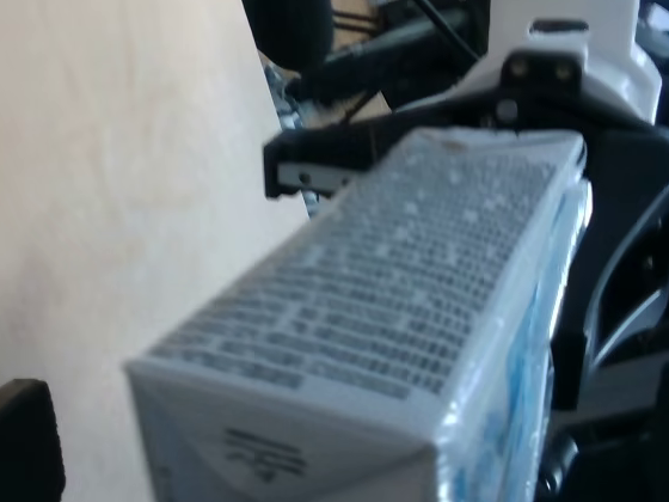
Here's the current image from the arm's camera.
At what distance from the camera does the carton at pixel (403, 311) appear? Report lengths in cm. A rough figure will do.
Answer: approx. 9cm
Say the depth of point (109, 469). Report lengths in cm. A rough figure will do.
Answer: approx. 40cm
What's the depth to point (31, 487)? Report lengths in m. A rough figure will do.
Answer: approx. 0.11m
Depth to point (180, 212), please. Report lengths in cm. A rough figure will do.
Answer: approx. 53cm
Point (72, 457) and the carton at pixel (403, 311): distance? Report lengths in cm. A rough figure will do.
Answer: approx. 33cm
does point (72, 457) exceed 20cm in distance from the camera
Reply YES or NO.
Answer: YES
